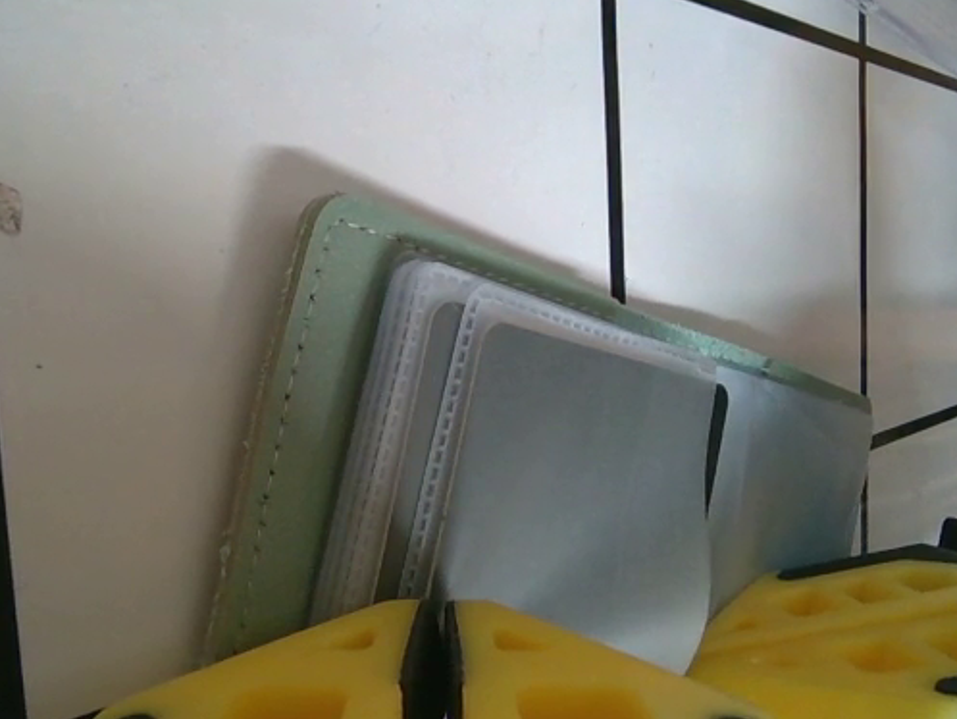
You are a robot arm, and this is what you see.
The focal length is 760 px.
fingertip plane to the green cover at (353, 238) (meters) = 0.02
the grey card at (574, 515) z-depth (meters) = 0.11
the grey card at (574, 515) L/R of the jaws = right
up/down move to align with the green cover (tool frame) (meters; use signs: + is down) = -0.04
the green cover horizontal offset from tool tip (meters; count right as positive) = -0.01
